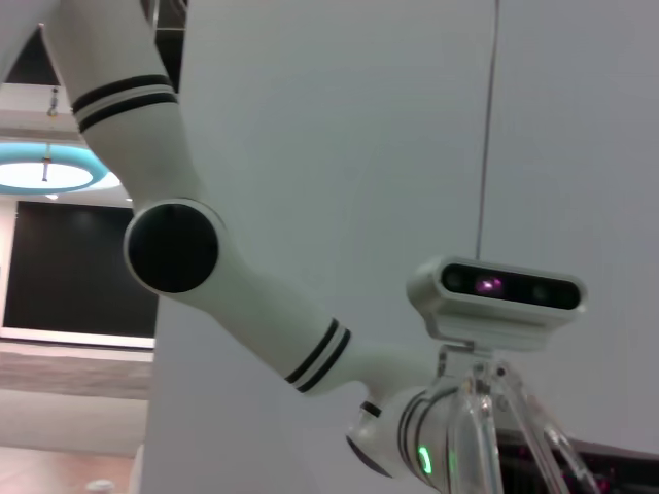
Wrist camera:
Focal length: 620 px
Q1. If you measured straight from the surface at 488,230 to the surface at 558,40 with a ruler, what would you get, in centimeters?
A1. about 23.7 centimeters

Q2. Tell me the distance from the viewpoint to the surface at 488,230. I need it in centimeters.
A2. about 72.4 centimeters

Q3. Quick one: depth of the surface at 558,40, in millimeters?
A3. about 734 millimeters

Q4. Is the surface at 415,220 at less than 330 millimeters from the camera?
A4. nope

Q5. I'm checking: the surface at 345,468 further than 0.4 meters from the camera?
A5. yep

